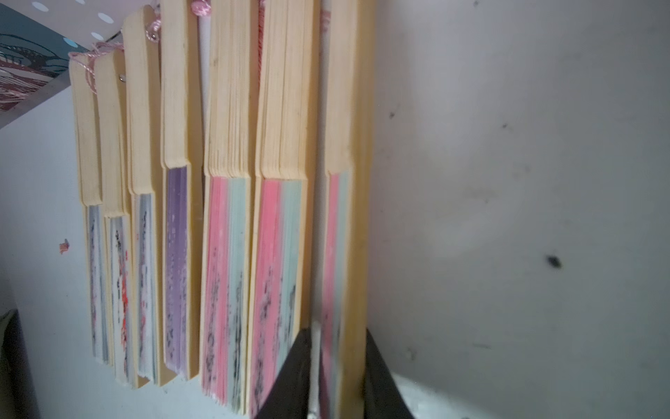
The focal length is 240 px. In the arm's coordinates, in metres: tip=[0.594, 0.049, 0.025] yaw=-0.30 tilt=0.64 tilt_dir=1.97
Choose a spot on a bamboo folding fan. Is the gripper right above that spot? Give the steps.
Bamboo folding fan: at (289, 68)
Spot straight below the gripper: (334, 341)
Offset right in the image ≈ -0.017 m
Offset up in the image ≈ 0.103 m
Image right, in the arm's axes = (cos(yaw), sin(yaw)) = (cos(-0.30), sin(-0.30)) = (0.955, -0.296)
Image up, in the arm's axes = (-sin(yaw), cos(yaw)) = (0.296, 0.955)
Move = offset right × image right + offset up × image up = -0.017 × (0.955, -0.296) + 0.103 × (0.296, 0.955) = (0.014, 0.103) m
Target = tip + move = (0.594, 0.049) + (0.014, 0.103) = (0.608, 0.152) m
Distance to move = √(0.014² + 0.103²) = 0.104 m
Lined up (within 0.02 m)? 0.104 ≥ 0.02, so no
